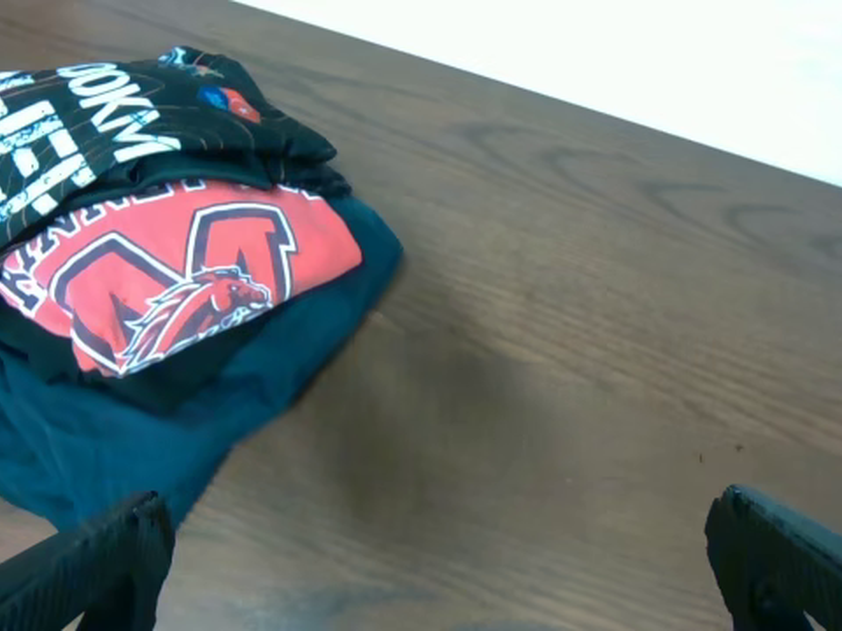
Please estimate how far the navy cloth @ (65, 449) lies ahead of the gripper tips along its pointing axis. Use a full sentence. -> Projected onto the approach axis, the distance from the fingertips to the navy cloth @ (65, 449) comes to 16.5cm.
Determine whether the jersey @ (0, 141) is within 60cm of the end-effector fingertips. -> Yes
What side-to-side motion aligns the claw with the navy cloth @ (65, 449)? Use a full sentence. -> The left-right offset of the navy cloth @ (65, 449) with respect to the end effector is 19.9cm to the left.
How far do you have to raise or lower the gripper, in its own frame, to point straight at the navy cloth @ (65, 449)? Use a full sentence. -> In the gripper's frame, the vertical correction needed to align with the navy cloth @ (65, 449) is 12.2cm down.
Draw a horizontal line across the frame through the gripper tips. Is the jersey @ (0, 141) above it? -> Yes.
